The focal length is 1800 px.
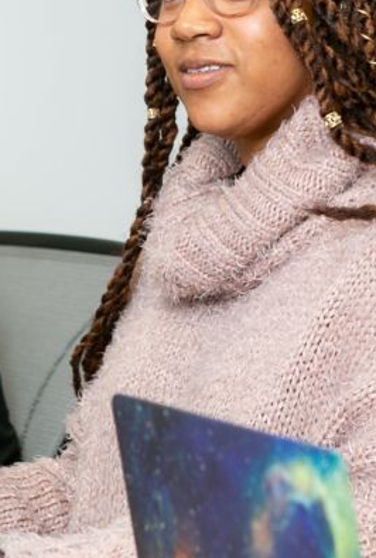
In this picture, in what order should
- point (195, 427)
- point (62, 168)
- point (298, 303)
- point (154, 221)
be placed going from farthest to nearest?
point (62, 168) > point (154, 221) > point (298, 303) > point (195, 427)

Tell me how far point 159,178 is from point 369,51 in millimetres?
404

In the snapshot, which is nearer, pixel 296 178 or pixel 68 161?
pixel 296 178

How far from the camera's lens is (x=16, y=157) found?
292cm

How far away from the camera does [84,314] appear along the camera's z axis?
2.29 meters

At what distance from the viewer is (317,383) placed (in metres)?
1.49

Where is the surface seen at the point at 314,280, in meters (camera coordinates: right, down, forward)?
(0.11, 0.00, 1.55)

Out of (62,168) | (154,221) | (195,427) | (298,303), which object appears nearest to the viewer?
(195,427)

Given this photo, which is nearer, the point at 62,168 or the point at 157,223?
the point at 157,223

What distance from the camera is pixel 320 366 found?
58.7 inches

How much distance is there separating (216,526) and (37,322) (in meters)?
1.45

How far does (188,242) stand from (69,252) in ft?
2.33

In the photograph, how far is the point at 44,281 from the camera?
238 centimetres

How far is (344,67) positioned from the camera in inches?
64.3

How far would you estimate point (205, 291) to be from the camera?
1695 mm

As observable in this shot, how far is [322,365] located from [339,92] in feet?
0.92

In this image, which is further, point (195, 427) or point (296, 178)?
point (296, 178)

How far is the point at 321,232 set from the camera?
160cm

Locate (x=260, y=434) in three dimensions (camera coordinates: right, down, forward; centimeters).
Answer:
(4, 8, 87)

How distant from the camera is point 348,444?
1397mm

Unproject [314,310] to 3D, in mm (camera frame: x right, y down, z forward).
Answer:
(106, 26, 1502)

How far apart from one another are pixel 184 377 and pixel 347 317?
0.87 feet
